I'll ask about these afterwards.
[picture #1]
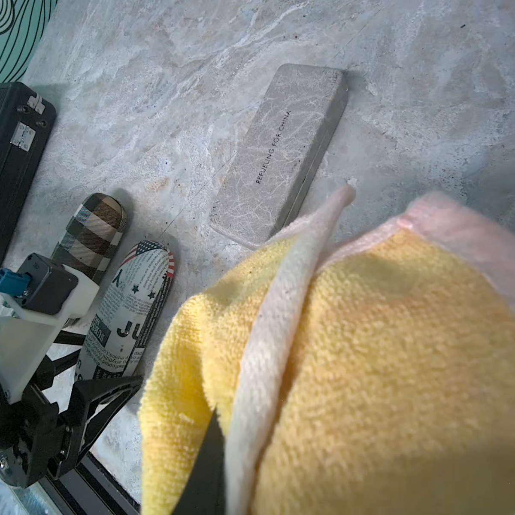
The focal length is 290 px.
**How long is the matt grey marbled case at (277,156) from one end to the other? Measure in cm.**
16.5

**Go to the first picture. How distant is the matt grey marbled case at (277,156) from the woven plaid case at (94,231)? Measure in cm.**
22.0

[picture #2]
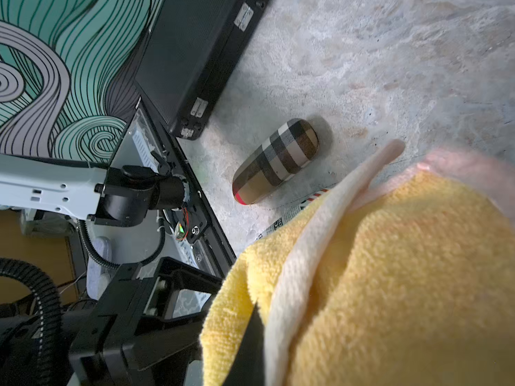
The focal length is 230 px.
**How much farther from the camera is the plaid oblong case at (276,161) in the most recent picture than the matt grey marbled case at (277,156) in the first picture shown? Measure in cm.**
7.2

